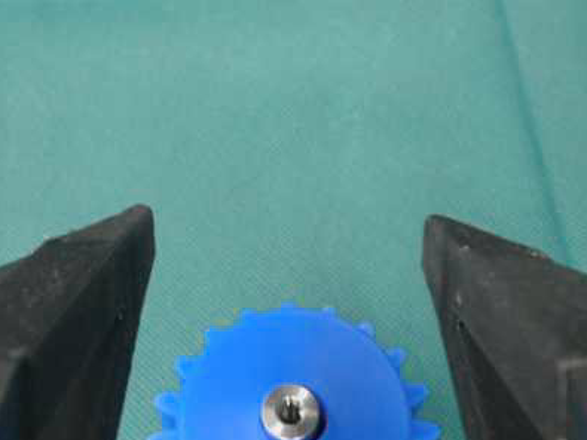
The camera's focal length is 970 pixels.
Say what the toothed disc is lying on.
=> A green cloth-like surface
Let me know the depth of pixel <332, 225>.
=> 27.4 centimeters
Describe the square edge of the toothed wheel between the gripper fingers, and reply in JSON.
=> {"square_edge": false, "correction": "The wheel is round, with teeth around its edge."}
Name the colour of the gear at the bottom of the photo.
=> The gear is blue.
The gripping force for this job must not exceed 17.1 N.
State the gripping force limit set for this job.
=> The gripping force limit is 17.1 N.
